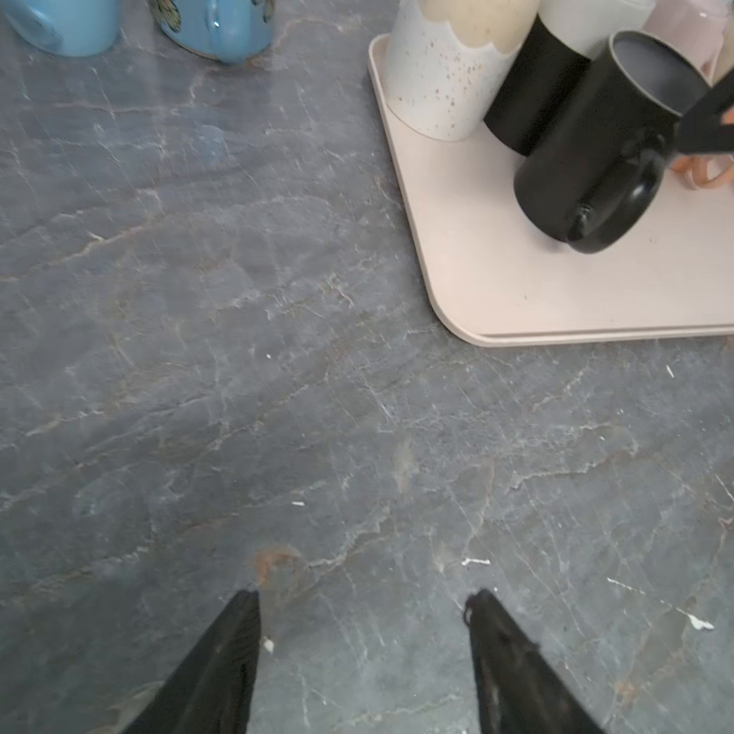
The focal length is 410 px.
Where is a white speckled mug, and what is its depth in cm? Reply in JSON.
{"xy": [457, 41], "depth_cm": 26.2}
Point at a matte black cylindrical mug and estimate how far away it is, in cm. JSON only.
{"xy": [591, 172], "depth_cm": 26.9}
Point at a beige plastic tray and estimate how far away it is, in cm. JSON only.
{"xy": [706, 271], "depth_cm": 34.8}
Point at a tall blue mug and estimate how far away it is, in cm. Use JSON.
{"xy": [61, 26], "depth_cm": 23.8}
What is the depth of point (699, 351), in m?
0.310
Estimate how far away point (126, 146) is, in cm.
24.3
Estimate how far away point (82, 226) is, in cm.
21.6
